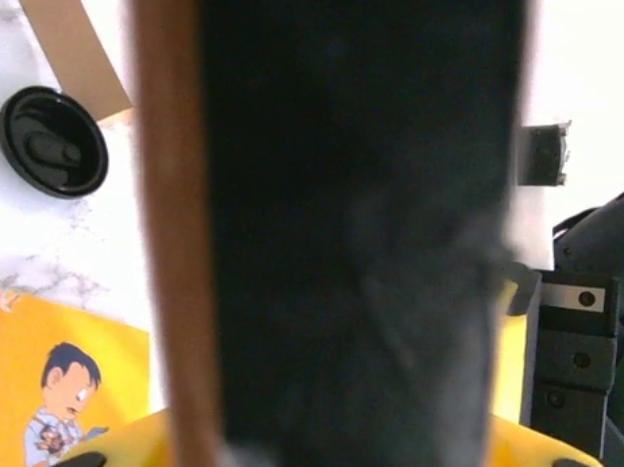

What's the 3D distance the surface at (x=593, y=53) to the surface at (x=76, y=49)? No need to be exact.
52 cm
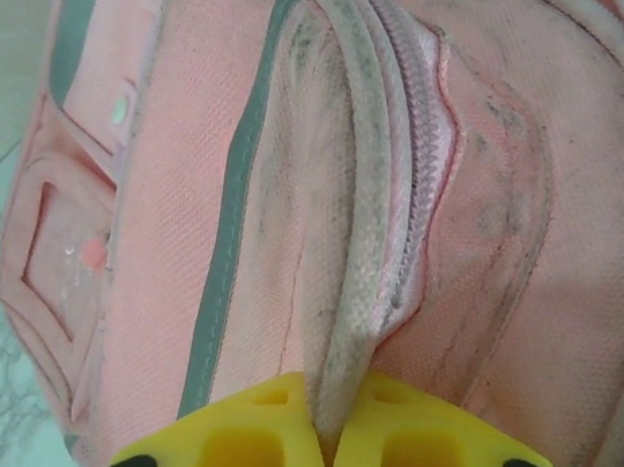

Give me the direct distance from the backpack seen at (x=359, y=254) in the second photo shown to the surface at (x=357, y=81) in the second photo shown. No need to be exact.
3 cm
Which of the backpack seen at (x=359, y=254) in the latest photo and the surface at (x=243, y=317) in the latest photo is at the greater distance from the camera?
the surface at (x=243, y=317) in the latest photo
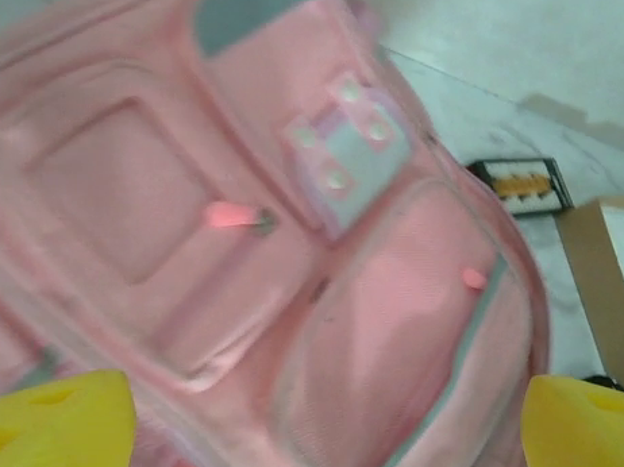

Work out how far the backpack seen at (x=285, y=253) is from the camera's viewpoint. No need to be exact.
30 cm
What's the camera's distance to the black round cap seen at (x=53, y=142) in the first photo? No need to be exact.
42 cm
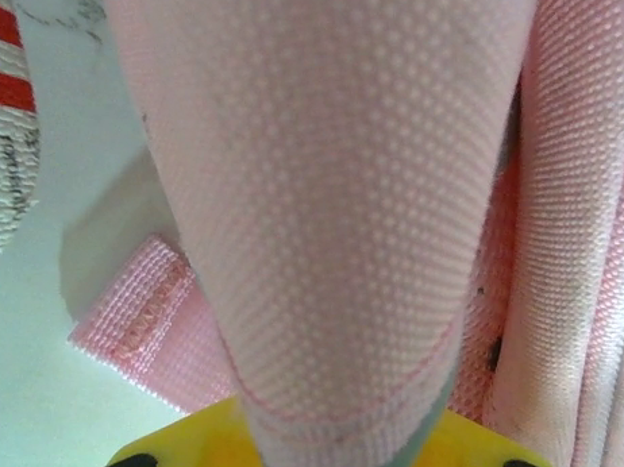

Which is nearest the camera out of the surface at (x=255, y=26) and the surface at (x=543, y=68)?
the surface at (x=255, y=26)
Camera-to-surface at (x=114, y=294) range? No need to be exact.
10 cm
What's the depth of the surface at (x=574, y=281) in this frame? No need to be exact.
8 cm
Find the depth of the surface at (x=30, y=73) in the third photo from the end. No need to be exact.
45 cm
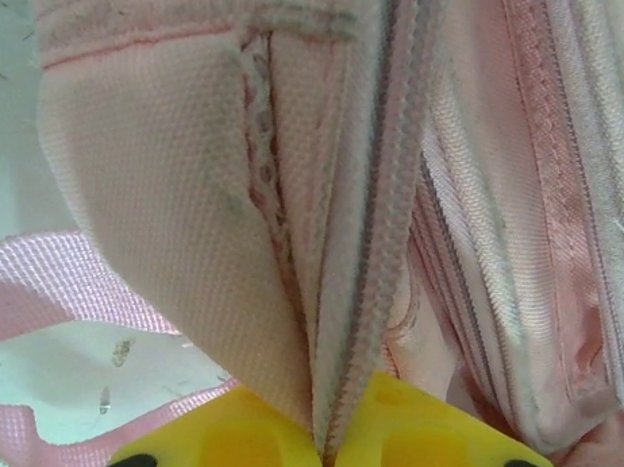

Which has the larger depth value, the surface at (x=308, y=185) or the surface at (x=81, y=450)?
the surface at (x=81, y=450)
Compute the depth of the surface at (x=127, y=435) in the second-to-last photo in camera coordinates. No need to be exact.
11 cm
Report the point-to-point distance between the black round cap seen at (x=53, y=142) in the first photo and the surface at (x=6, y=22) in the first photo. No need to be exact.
10 cm
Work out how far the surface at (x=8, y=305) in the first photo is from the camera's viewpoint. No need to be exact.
35 cm
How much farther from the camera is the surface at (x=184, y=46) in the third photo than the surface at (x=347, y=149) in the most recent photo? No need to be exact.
23 cm
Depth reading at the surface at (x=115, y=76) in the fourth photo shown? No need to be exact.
9 cm
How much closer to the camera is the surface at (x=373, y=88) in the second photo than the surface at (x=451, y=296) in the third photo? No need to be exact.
29 cm
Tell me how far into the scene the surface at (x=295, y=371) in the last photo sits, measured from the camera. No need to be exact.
7 cm
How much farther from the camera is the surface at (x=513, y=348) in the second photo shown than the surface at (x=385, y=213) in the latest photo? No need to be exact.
2 cm
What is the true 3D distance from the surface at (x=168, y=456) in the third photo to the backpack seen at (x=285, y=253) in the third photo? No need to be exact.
12 cm
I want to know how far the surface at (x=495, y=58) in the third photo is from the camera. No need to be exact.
58 cm
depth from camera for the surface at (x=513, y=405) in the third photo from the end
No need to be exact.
37 cm
